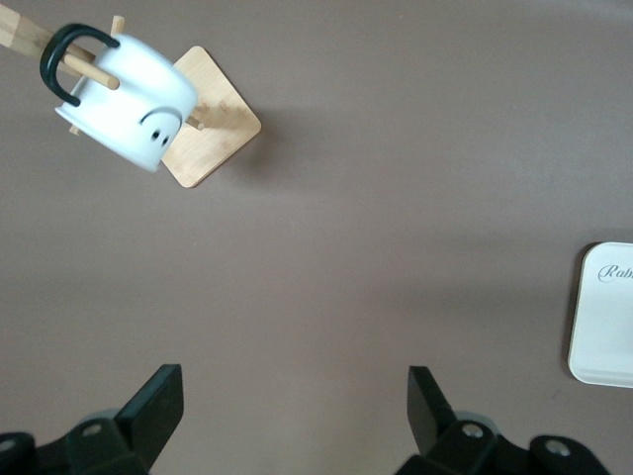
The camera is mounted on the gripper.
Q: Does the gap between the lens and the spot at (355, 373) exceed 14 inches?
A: Yes
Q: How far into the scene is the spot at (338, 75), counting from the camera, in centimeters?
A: From the lens, the spot at (338, 75) is about 57.4 centimeters away.
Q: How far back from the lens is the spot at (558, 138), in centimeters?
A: The z-distance from the camera to the spot at (558, 138) is 55.8 centimeters.
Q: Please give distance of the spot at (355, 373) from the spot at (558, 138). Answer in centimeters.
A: In the real scene, the spot at (355, 373) and the spot at (558, 138) are separated by 47.5 centimeters, point to point.
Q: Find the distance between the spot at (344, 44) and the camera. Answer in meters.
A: The distance between the lens and the spot at (344, 44) is 0.568 meters.
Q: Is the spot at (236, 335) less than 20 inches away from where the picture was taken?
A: No
